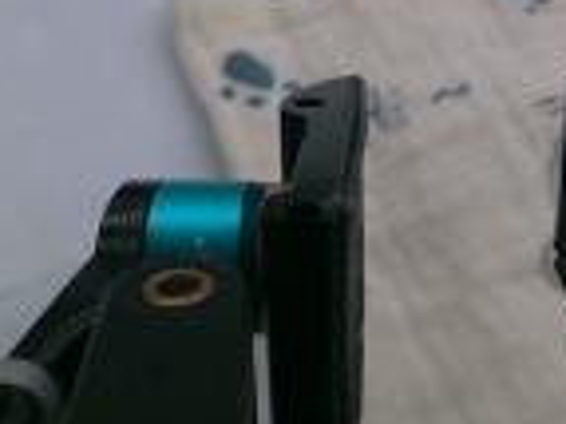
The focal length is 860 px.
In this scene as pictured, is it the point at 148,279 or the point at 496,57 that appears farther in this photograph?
the point at 496,57

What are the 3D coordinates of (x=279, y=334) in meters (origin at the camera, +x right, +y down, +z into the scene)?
(0.000, 0.011, 0.078)

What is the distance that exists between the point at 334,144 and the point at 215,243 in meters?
0.015

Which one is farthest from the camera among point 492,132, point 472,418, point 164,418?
point 492,132

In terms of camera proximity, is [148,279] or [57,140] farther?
[57,140]

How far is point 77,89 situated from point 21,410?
10.9cm

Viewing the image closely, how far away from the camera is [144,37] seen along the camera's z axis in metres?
0.174

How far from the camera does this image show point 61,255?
151mm

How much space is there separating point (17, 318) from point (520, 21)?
117 millimetres

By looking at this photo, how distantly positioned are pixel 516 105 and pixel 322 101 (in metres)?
0.088

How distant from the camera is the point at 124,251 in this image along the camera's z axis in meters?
0.083

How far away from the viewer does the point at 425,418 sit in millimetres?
143

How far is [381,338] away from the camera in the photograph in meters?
0.148

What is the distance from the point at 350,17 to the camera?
18.0 cm

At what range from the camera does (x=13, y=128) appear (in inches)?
6.40

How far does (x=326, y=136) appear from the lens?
0.088 m

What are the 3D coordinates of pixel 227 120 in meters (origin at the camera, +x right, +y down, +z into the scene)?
(-0.010, -0.018, 0.166)

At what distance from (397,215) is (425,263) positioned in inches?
0.41

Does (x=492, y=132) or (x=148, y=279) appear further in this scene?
(x=492, y=132)

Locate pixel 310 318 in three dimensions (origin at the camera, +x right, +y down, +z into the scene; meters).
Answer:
(0.003, 0.009, 0.077)

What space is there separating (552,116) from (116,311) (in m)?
0.126

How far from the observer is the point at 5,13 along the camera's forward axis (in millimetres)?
174

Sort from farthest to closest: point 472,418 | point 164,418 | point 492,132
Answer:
point 492,132
point 472,418
point 164,418
